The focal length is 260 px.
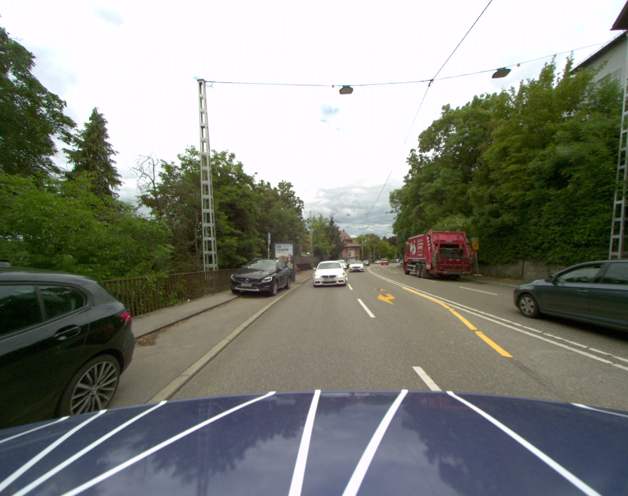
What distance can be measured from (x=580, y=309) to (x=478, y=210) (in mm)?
14123

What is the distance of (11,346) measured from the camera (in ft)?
6.84

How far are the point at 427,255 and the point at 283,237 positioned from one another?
12315 millimetres

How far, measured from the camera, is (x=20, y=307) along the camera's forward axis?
2.01 meters

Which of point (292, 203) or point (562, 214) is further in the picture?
point (292, 203)

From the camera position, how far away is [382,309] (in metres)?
7.92

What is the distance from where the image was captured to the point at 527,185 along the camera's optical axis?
13718 mm

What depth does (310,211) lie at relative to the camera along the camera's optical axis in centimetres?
4091

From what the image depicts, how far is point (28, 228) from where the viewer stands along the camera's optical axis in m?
6.61

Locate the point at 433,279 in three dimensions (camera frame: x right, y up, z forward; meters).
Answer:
(8.40, -2.25, 17.80)

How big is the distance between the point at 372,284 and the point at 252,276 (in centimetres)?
819

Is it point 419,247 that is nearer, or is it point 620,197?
point 620,197

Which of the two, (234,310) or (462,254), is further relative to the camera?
(462,254)

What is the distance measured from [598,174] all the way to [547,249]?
13.7 ft

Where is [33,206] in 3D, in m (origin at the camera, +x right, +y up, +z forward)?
(-8.20, 1.19, 7.75)

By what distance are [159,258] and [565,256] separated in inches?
701

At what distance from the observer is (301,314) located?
7650 millimetres

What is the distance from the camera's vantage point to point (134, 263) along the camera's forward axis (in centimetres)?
957

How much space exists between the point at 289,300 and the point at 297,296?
134 centimetres

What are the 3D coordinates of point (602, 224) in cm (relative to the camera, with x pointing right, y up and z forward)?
(1137, 92, 998)

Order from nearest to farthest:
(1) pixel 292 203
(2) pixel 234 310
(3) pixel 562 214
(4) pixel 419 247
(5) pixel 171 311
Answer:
(5) pixel 171 311, (2) pixel 234 310, (3) pixel 562 214, (4) pixel 419 247, (1) pixel 292 203

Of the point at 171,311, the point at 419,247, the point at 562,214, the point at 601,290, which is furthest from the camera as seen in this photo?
the point at 419,247

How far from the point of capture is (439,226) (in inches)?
959
